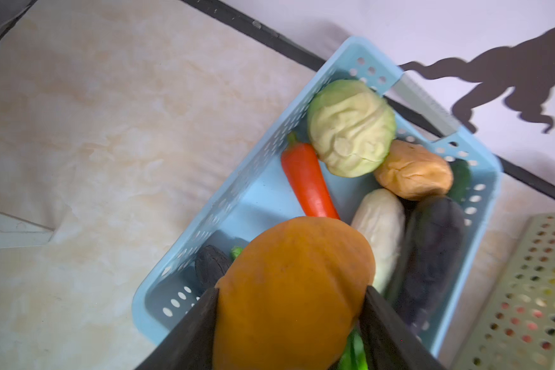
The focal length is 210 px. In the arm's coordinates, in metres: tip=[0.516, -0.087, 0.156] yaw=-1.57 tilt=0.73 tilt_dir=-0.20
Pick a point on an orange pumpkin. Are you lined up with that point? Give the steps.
Orange pumpkin: at (295, 256)
Where the gripper would land if lowered straight down: (285, 302)
Gap right in the picture ≈ 0.000 m
Gap up in the picture ≈ 0.019 m
Picture right, in the arm's axes = (cos(yaw), sin(yaw)) = (cos(-1.57), sin(-1.57)) = (0.001, -1.000)
Picture up, in the arm's axes = (-sin(yaw), cos(yaw)) = (1.000, 0.001)
Move = gap right · picture right + gap up · picture up = 0.000 · (0.001, -1.000) + 0.019 · (1.000, 0.001) = (0.019, 0.000) m
New position = tip + move = (0.516, -0.087) + (0.019, 0.000) = (0.535, -0.087) m
Length of the move = √(0.019² + 0.000²) = 0.019 m
Lined up (within 0.02 m)? 0.019 < 0.02, so yes
